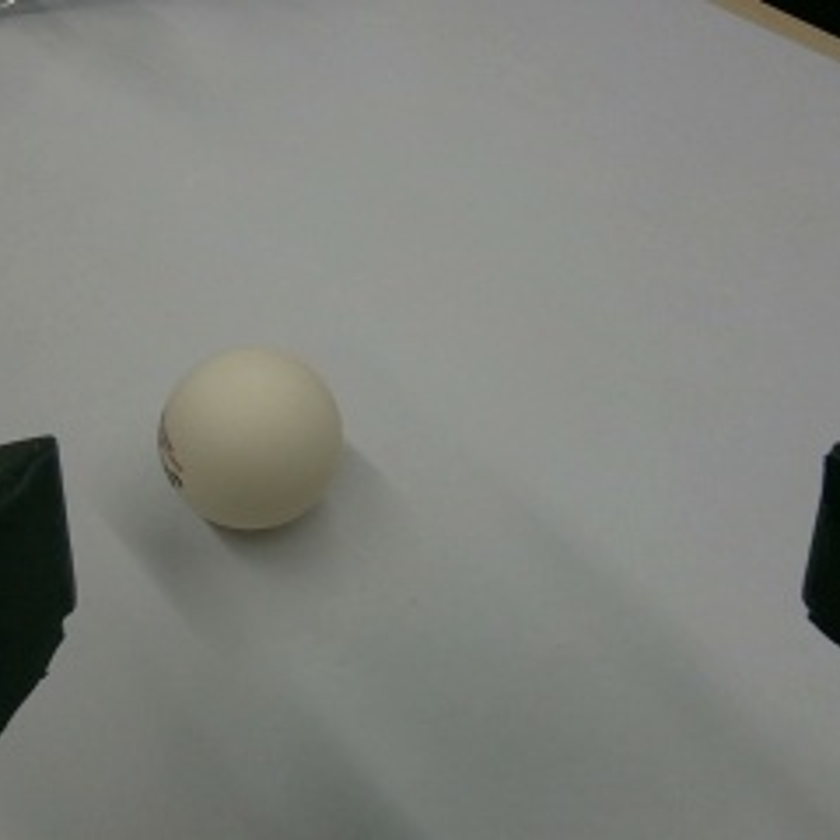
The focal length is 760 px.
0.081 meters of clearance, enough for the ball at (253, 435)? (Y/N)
Y.
